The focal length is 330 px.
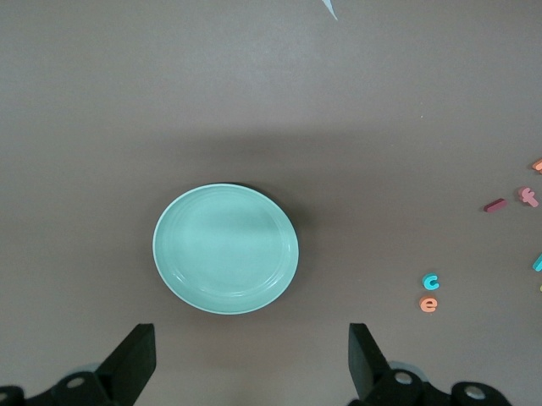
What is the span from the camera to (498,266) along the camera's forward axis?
485 millimetres

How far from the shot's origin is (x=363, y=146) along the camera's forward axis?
1.399 ft

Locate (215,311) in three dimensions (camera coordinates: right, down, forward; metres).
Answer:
(-0.085, 0.153, 0.478)

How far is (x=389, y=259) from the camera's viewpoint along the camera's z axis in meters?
0.48

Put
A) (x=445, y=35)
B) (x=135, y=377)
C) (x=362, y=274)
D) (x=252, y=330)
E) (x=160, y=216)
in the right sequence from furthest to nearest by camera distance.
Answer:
(x=252, y=330) > (x=362, y=274) > (x=160, y=216) > (x=445, y=35) > (x=135, y=377)

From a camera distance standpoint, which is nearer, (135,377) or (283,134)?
(135,377)

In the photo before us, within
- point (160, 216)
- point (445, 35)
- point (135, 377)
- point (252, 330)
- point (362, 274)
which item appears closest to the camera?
point (135, 377)

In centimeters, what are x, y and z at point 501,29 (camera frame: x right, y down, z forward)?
(26.7, -20.8, 38.2)

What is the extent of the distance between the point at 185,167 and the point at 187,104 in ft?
0.27

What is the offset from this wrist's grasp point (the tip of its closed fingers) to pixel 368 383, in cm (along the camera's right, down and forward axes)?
(4.5, 0.2, -4.6)

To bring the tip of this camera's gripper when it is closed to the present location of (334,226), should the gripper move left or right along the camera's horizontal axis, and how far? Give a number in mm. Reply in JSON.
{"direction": "right", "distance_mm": 97}

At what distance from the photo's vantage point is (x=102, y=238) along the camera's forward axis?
18.42 inches

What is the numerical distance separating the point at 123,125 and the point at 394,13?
13.96 inches

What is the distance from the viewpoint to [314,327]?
520 mm

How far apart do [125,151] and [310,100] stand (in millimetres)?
247

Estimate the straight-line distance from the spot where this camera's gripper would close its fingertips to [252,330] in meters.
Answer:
0.38

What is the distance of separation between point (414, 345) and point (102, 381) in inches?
21.25

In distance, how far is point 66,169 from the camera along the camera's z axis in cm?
43.4

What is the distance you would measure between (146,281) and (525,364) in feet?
2.09

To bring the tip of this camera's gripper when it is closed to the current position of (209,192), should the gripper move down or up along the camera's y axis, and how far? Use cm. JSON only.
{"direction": "up", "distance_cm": 8.1}

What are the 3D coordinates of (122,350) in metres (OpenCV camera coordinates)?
(-0.057, 0.055, 0.124)

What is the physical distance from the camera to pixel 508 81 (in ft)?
1.31

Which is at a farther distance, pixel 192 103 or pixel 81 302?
pixel 81 302

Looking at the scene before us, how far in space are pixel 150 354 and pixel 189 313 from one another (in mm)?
387

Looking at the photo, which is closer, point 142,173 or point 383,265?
point 142,173

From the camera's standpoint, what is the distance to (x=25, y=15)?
37.5 centimetres

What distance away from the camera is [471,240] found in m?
0.47
